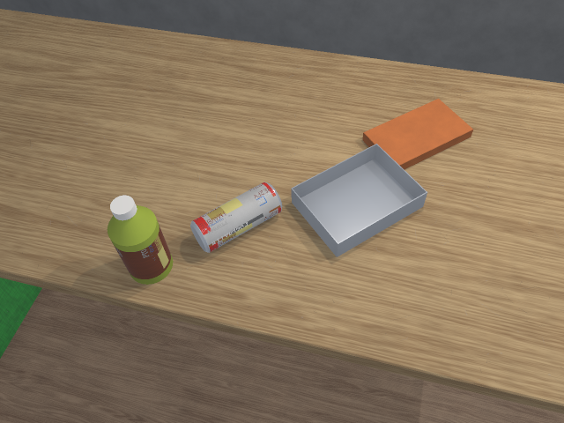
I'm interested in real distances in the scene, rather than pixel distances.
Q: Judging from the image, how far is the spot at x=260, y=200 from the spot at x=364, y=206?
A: 0.168 m.
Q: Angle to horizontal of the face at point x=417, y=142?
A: 0 deg.
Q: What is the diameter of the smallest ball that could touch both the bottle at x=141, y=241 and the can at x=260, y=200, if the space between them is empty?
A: 0.043 m.
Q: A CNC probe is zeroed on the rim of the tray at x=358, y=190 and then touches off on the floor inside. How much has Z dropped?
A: 0.035 m.
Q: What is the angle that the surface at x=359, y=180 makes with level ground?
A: 0 deg.
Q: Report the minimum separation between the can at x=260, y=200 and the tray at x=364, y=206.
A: 0.026 m.
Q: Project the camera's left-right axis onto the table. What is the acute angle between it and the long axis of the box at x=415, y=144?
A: 29 deg.
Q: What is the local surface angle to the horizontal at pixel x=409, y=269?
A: 0 deg.
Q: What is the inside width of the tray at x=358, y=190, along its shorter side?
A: 0.119 m.
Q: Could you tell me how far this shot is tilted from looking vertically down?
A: 36 deg.
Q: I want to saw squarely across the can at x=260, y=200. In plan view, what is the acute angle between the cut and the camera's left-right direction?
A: 59 deg.
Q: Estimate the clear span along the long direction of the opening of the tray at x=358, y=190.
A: 0.163 m.
